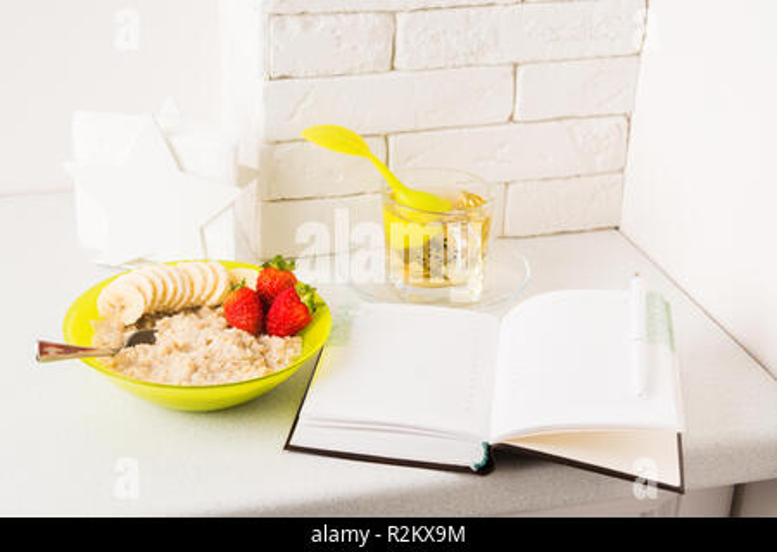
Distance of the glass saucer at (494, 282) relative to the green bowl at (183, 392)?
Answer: Straight line: 0.336 m.
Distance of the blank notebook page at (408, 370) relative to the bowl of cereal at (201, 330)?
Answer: Straight line: 0.155 m.
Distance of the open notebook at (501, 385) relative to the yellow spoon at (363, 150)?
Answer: Straight line: 0.254 m.
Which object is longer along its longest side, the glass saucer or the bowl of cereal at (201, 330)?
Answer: my pick is the bowl of cereal
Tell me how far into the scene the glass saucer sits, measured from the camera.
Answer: 1.118 m.
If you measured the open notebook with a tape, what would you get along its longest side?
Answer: 0.259 m or so.
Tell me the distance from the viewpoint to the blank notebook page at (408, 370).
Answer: That's 0.950 m.
